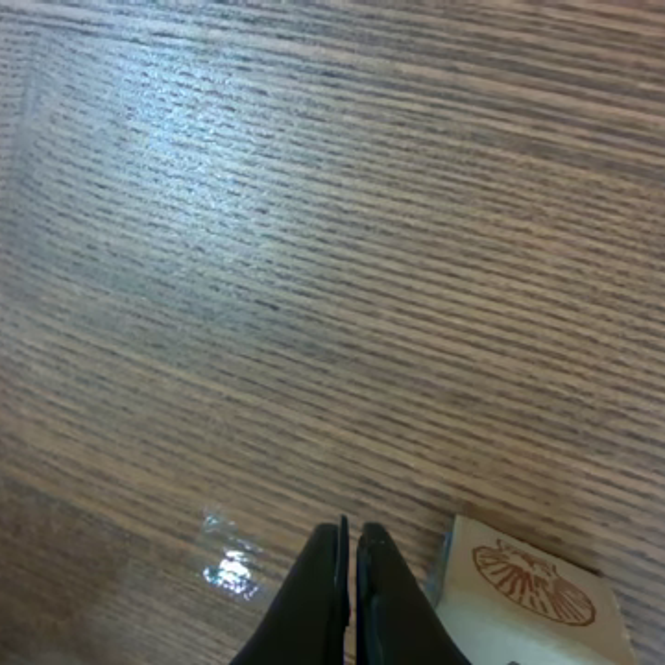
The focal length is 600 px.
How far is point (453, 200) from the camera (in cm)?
11.1
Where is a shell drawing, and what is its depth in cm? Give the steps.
Position in the image: (523, 575)
Endpoints: (472, 552), (596, 614)
Span in the image = sqrt((596 - 472)^2 + (614 - 552)^2) = 139 px
Real span ≈ 2.2 cm
Depth = focal length * real span / span in the image = 600 * 2.2 / 139 = 9.5 cm
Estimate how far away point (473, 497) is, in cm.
11.6
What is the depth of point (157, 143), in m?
0.124
